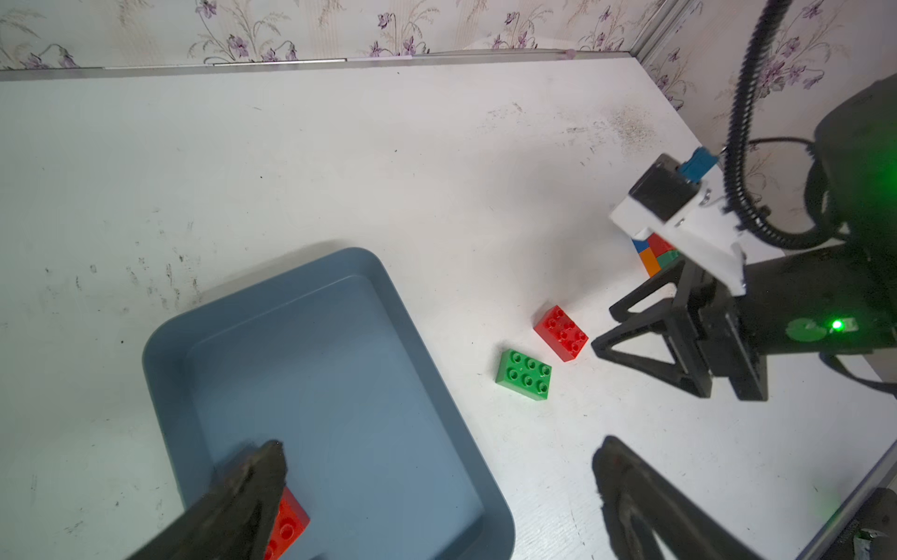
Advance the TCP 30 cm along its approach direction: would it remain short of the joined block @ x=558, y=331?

No.

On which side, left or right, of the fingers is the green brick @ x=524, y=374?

Right.

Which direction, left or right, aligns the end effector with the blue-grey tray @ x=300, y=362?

Left.

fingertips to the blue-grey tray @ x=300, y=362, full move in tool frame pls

Left by 12.8 cm, down by 10.5 cm and forward by 15.8 cm.

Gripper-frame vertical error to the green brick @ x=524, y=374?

Down by 13.3 cm.

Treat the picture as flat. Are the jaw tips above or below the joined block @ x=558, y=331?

Below.

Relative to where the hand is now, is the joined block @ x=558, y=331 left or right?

Right.

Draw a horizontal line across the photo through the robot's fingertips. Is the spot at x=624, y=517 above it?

No.

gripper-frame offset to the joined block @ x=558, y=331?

Right by 12.4 cm, down by 11.4 cm and forward by 21.3 cm.

